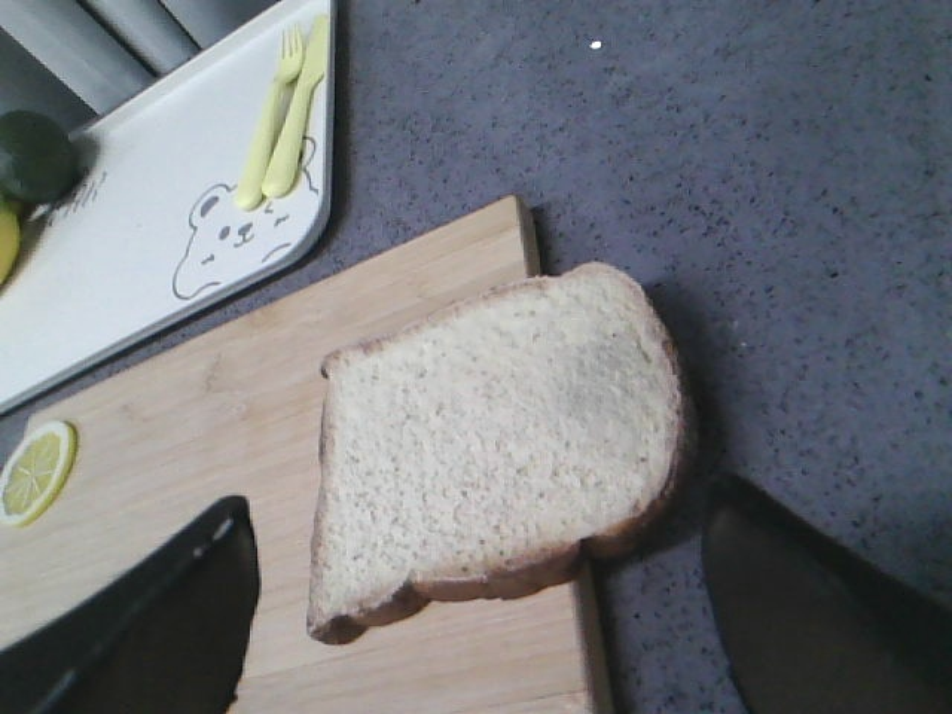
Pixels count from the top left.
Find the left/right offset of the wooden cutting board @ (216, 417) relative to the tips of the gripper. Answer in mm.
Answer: left 125 millimetres
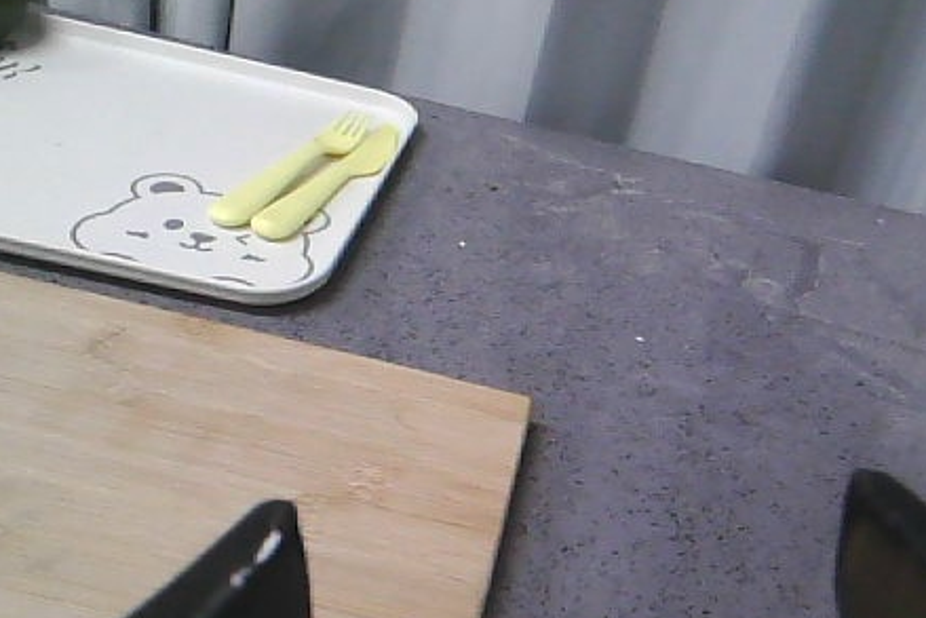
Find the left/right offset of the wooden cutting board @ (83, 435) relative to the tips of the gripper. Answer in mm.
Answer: left 175 millimetres
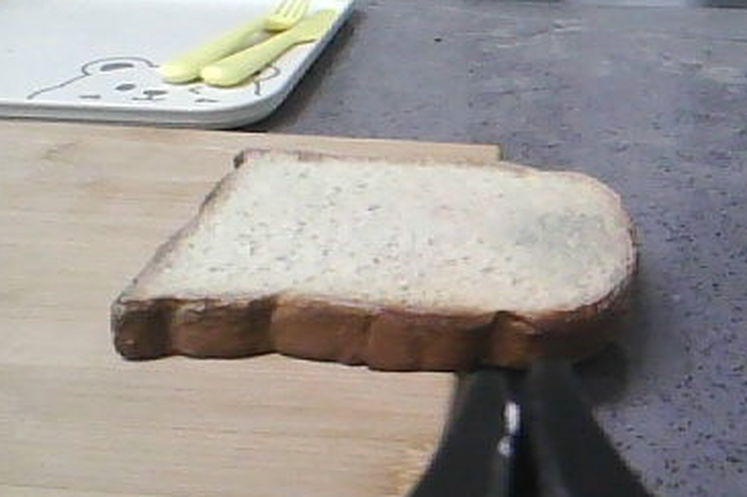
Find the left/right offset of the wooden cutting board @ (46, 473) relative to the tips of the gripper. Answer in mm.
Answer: left 107 millimetres
